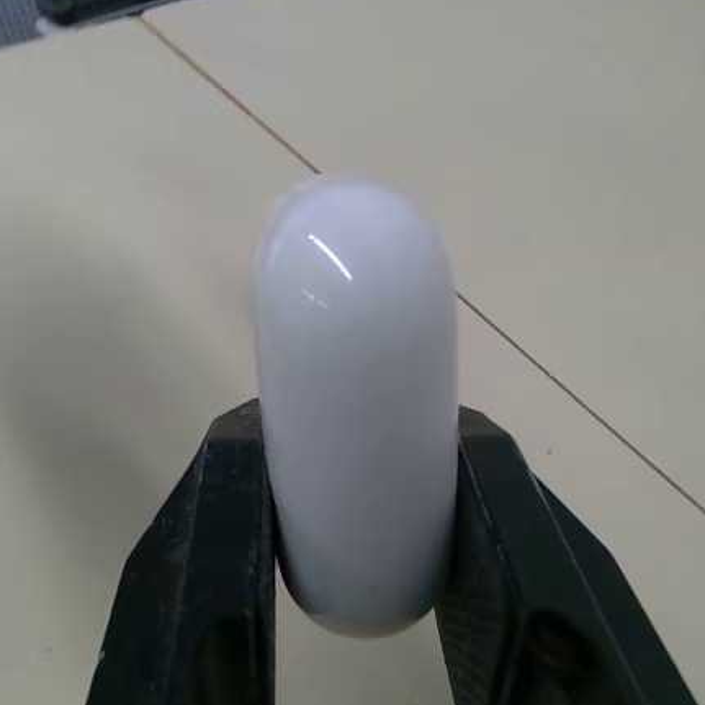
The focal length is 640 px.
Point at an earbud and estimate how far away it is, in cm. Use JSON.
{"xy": [355, 288], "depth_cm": 6.2}
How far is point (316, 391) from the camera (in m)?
0.06
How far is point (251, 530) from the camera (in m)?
0.06
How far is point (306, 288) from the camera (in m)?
0.06
